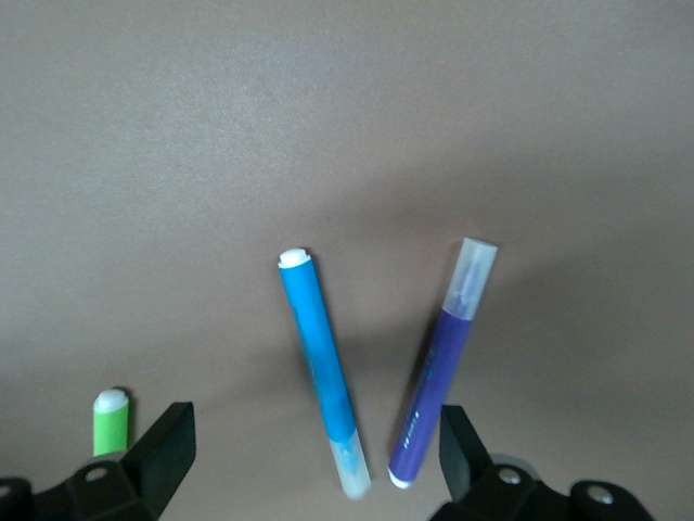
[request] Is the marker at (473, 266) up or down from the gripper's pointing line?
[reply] Up.
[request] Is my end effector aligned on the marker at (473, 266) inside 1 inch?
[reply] No
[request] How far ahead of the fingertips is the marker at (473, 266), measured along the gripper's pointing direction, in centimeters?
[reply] 3.3 centimeters.
